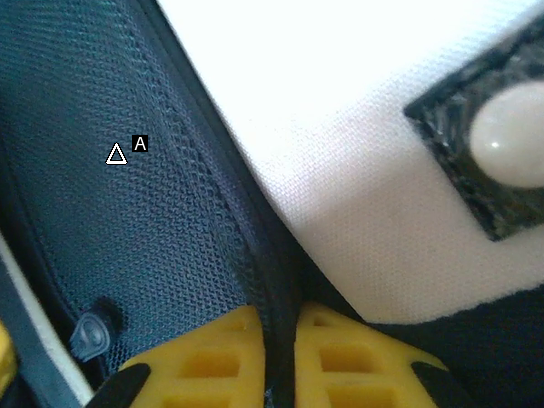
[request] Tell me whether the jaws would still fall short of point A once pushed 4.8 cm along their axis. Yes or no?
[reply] No.
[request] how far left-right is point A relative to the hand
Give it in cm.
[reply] Left by 4.5 cm.
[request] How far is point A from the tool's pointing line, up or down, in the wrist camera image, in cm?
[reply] Up by 3.8 cm.
